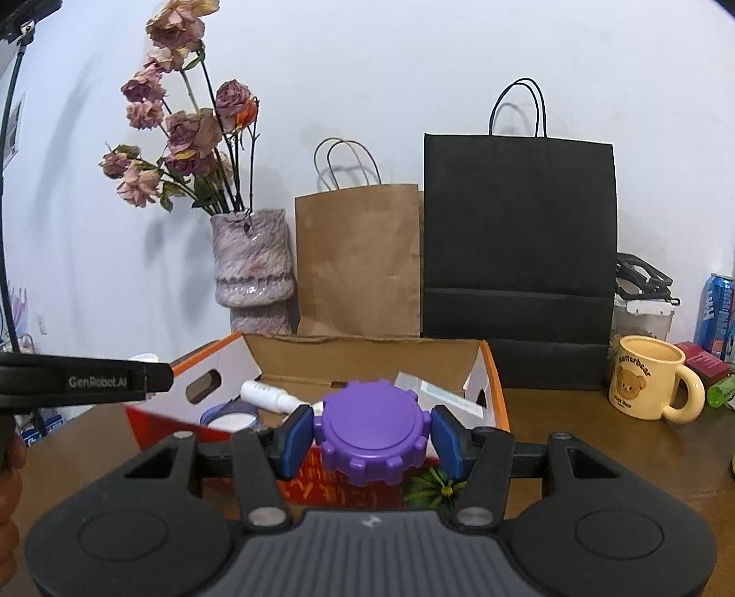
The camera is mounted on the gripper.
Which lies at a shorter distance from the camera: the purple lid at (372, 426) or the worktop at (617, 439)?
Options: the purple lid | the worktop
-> the purple lid
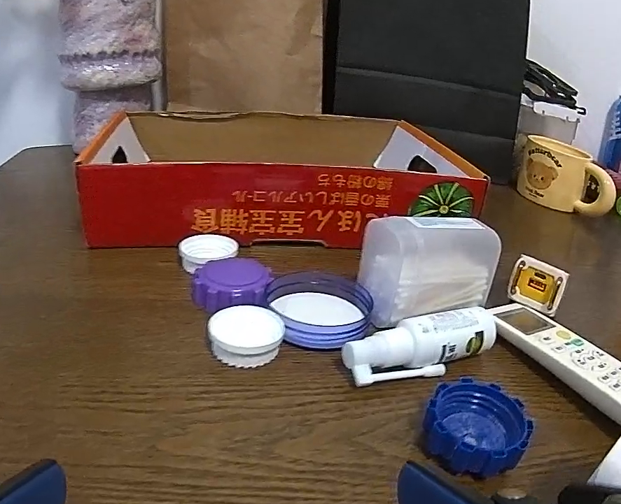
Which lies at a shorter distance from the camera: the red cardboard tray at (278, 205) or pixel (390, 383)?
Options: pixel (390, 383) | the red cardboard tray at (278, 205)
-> pixel (390, 383)
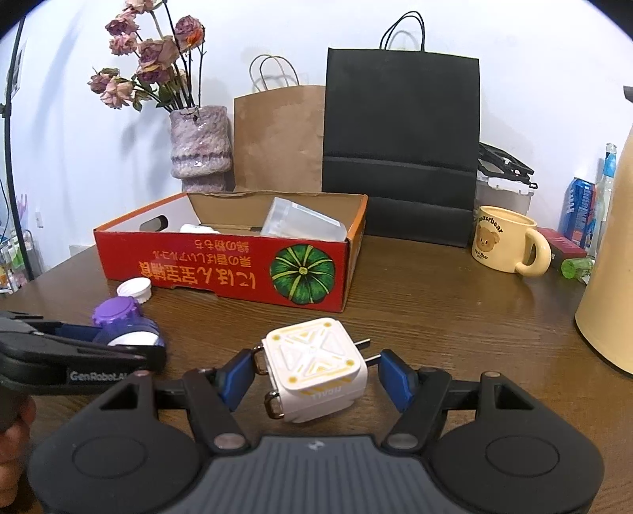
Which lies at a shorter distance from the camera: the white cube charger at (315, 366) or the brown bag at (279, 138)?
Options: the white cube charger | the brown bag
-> the white cube charger
